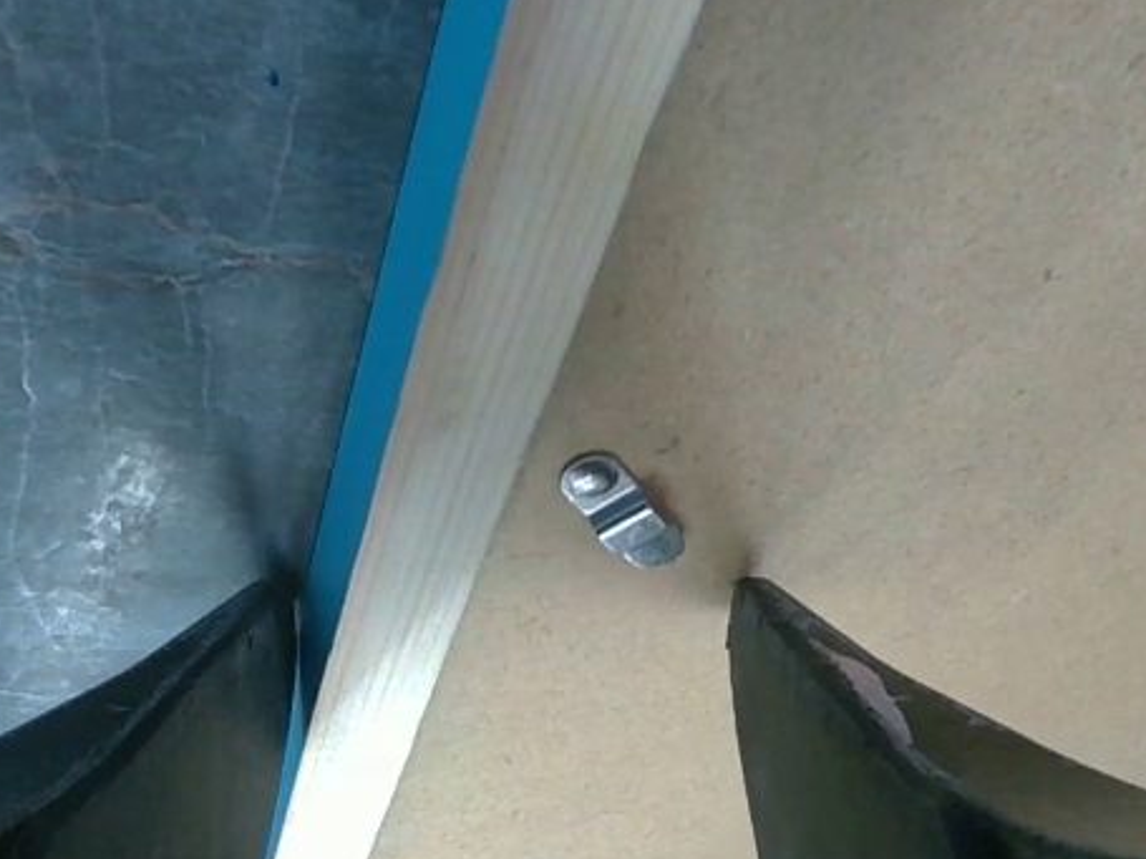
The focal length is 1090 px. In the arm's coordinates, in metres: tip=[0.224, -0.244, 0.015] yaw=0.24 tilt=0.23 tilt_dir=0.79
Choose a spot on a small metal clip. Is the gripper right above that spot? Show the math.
Small metal clip: pixel (603, 492)
Spot straight below the gripper: (505, 600)
Gap right in the picture ~ 0.012 m
Gap up in the picture ~ 0.020 m
Picture right, in the arm's axes = (cos(yaw), sin(yaw)) = (cos(0.24), sin(0.24)) = (0.971, 0.238)
Picture up, in the arm's axes = (-sin(yaw), cos(yaw)) = (-0.238, 0.971)
Move = gap right * picture right + gap up * picture up = 0.012 * (0.971, 0.238) + 0.020 * (-0.238, 0.971) = (0.007, 0.022) m
Goal = tip + move = (0.224, -0.244) + (0.007, 0.022) = (0.231, -0.222) m
Length of the move = sqrt(0.007**2 + 0.022**2) = 0.023 m
Lined up (within 0.02 m)? 0.023 >= 0.02, so no
